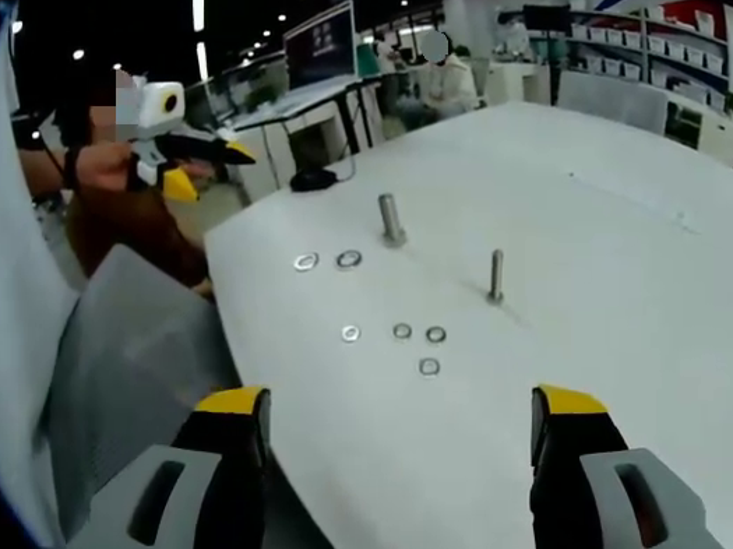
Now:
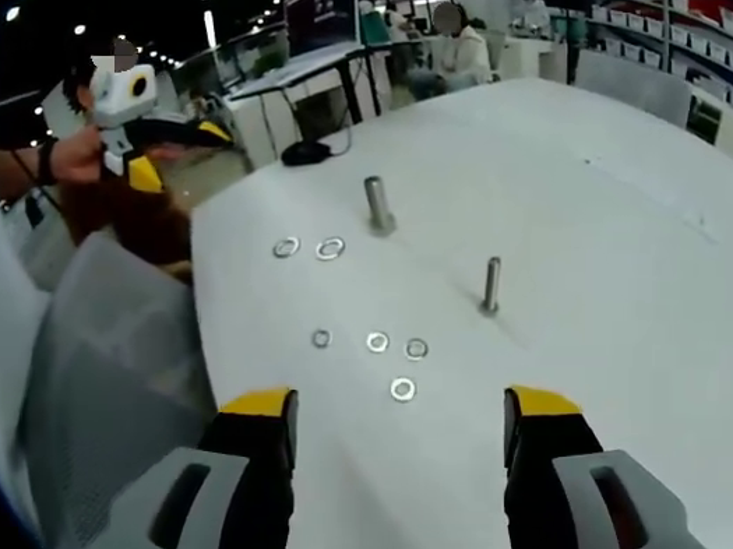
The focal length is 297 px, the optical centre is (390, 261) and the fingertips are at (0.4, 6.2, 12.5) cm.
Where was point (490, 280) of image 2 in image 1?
[495, 272]
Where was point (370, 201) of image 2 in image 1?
[384, 217]
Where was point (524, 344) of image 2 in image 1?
[527, 325]
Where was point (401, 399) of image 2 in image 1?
[426, 378]
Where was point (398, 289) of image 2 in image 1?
[414, 289]
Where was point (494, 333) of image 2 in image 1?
[501, 318]
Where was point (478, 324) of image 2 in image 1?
[486, 312]
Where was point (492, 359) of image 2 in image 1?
[502, 339]
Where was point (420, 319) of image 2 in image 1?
[436, 311]
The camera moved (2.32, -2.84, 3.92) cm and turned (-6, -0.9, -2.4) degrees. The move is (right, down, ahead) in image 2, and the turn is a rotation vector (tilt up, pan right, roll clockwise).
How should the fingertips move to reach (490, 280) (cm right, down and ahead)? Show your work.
In image 1: (495, 272)
Lens distortion: small
Without the rotation = (495, 272) rotated by (6, 0.9, 2.4) degrees = (500, 245)
Disparity in y = 245 - 280 = -35 px
Pixels from centre = 245 - 261 = -16 px
Depth = (focal length * move down - pixels from centre * move ahead) / disparity = (297 * (-2.84) - (-16) * 3.92) / (-35) = (-843.48 - (-62.72)) / (-35) = -780.76 / (-35) = 22.3 cm
Right of the camera ≈ 7.9 cm
Down from the camera ≈ 1.5 cm
Offset = (right, down, depth) - fingertips = (7.9, 1.5, 22.3) - (0.4, 6.2, 12.5) = (7.5, -4.7, 9.8) cm
Would the fingertips close on that exact spot? no
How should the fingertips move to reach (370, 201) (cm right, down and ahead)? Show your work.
In image 1: (384, 217)
Lens distortion: small
Without the rotation = (384, 217) rotated by (6, 0.9, 2.4) degrees = (391, 184)
Disparity in x = 391 - 370 = 21 px
Pixels from centre = 391 - 390 = 1 px
Depth = (focal length * move right - pixels from centre * move ahead) / disparity = (297 * 2.32 - 1 * 3.92) / 21 = (689.04 - 3.92) / 21 = 685.12 / 21 = 32.6 cm
Right of the camera = (x - centre x) * depth / focal length = (370 - 390) * 32.6 / 297 = -2.2 cm
Down from the camera = (y - centre y) * depth / focal length = (201 - 261) * 32.6 / 297 = -6.6 cm
Offset = (right, down, depth) - fingertips = (-2.2, -6.6, 32.6) - (0.4, 6.2, 12.5) = (-2.6, -12.8, 20.1) cm
Would the fingertips close on that exact spot? no
